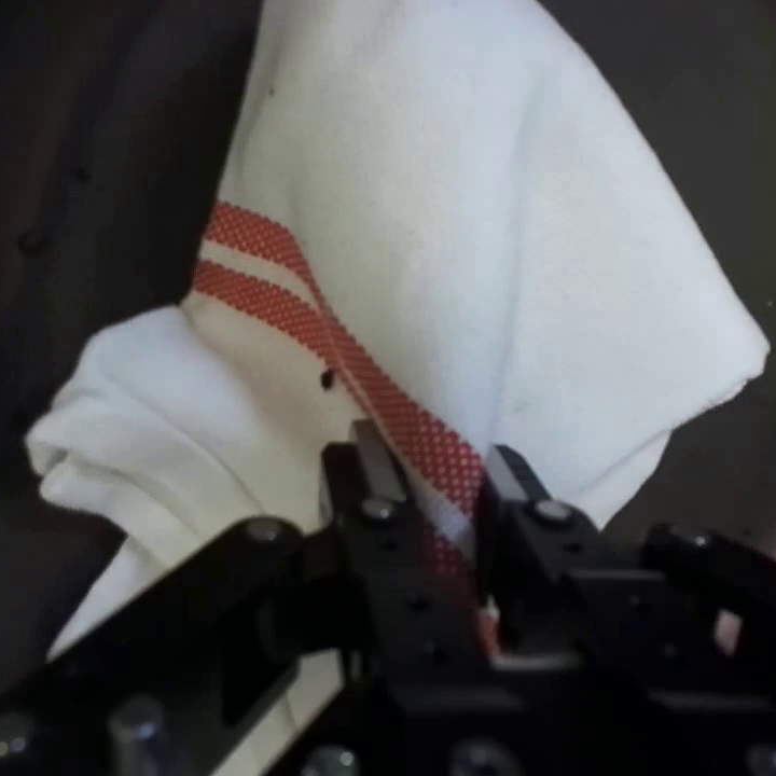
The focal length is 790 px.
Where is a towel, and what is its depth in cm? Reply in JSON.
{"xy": [462, 287], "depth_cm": 13.8}
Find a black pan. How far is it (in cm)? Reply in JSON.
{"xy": [2, 130], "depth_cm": 16.9}
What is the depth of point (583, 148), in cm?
14.9
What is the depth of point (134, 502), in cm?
17.9
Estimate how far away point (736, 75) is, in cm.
19.5
